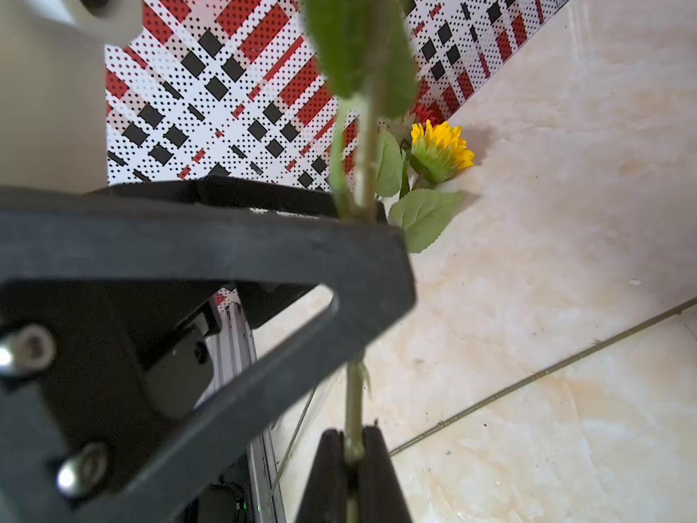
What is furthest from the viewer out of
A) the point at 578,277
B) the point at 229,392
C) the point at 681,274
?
the point at 578,277

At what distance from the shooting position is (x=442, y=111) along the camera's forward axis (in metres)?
0.566

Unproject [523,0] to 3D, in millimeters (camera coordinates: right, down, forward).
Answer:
(267, -371, 514)

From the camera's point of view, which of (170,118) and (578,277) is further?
(170,118)

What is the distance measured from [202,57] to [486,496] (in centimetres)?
51.0

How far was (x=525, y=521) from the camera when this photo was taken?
0.239 meters

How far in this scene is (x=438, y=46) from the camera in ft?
1.654

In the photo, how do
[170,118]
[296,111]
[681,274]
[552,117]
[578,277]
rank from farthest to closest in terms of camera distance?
[296,111] → [170,118] → [552,117] → [578,277] → [681,274]

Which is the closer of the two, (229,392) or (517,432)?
(229,392)

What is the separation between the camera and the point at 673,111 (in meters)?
0.314

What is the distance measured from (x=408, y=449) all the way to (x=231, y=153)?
16.22 inches

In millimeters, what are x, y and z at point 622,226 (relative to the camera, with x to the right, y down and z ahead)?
(240, -28, 293)

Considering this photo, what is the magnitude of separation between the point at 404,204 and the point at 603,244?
19.4 cm

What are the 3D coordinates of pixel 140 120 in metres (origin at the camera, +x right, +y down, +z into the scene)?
(-0.258, -0.163, 0.416)

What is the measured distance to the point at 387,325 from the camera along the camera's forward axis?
67mm

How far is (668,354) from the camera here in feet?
0.777

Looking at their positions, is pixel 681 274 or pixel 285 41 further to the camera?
pixel 285 41

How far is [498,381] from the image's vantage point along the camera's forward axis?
29.3 cm

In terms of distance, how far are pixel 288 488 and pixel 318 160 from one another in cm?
41.6

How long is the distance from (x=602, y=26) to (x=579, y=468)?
46.4 centimetres

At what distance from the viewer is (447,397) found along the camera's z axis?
31.1cm

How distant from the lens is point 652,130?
317mm

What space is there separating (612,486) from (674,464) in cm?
3.8
